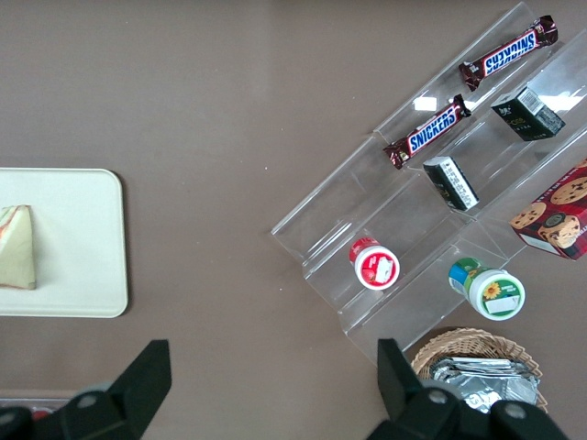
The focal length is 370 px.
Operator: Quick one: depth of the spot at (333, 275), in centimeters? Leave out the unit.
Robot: 60.2
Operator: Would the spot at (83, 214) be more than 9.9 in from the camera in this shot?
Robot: yep
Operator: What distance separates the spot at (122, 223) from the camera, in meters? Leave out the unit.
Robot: 0.615
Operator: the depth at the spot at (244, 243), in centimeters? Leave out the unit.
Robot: 61.7
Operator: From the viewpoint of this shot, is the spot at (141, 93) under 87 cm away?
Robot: yep
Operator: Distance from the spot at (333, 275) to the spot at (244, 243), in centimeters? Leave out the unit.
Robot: 15.9
